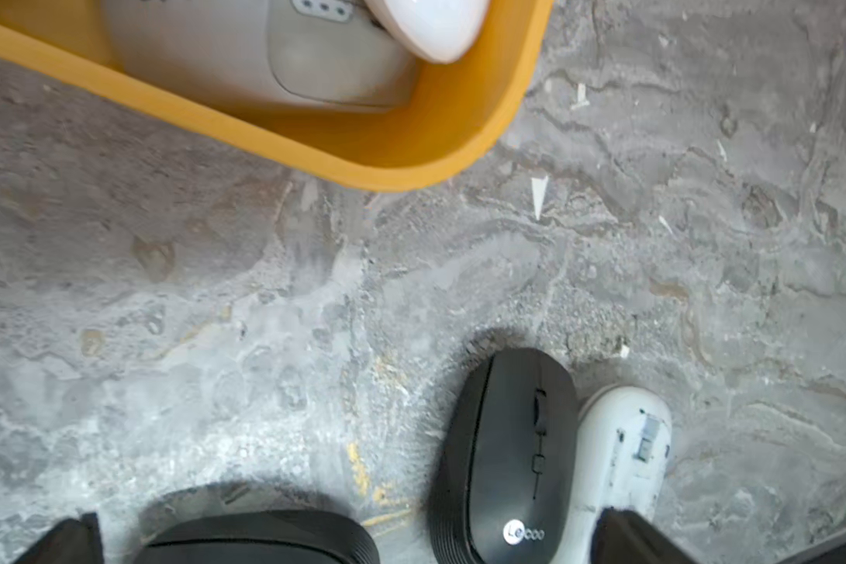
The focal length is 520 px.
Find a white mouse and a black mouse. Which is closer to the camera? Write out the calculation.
White mouse: pixel (243, 23), depth ≈ 15.0 cm
Black mouse: pixel (502, 486), depth ≈ 21.3 cm
Depths: 15.0 < 21.3
Closer: white mouse
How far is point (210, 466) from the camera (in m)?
0.20
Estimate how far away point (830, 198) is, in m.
0.32
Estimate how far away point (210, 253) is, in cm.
18.9
